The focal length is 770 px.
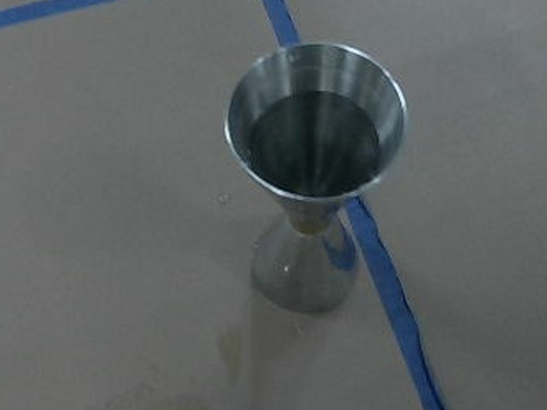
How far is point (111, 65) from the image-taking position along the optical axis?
0.34 metres

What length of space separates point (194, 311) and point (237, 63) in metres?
0.11

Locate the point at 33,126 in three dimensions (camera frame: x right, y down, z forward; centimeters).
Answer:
(-10.1, -3.4, 33.3)

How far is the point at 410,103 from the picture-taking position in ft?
1.10

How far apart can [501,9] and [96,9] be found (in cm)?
19.0

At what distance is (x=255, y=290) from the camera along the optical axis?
30.3cm

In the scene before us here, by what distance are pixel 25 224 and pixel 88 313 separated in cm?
4.7

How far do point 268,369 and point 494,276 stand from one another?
3.78 inches

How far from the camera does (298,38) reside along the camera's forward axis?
350 mm

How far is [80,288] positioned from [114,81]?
94mm

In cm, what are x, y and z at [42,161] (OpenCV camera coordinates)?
(-9.6, -1.9, 32.7)

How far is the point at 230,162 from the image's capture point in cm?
32.5

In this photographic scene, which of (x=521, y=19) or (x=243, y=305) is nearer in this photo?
(x=243, y=305)

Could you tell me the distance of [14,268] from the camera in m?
0.31

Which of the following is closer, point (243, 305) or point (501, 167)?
point (243, 305)

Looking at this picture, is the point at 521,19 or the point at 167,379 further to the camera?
the point at 521,19

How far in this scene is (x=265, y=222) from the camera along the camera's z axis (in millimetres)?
314

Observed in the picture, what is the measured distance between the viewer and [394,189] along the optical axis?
31.9 centimetres

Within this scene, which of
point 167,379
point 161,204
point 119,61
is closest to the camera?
point 167,379

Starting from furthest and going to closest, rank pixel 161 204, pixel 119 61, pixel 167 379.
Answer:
1. pixel 119 61
2. pixel 161 204
3. pixel 167 379

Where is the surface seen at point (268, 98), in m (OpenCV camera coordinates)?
(-0.001, -0.031, 0.221)

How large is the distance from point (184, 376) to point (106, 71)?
139mm

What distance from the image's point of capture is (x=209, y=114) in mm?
334
